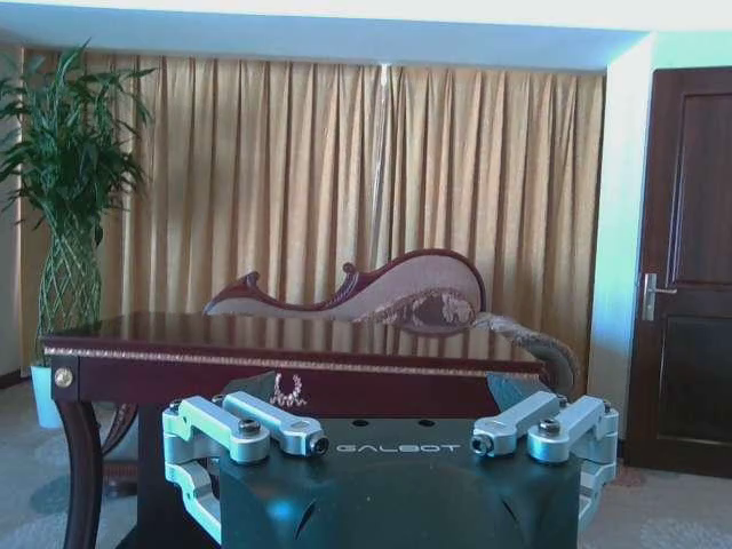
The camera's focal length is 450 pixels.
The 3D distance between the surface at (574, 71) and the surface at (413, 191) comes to 4.6 feet.
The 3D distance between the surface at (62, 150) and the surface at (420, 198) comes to 7.1 feet.
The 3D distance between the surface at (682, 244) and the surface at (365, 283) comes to 5.4 feet.
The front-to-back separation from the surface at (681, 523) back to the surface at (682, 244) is 1.3 feet.
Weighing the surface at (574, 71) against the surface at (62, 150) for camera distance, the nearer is the surface at (62, 150).
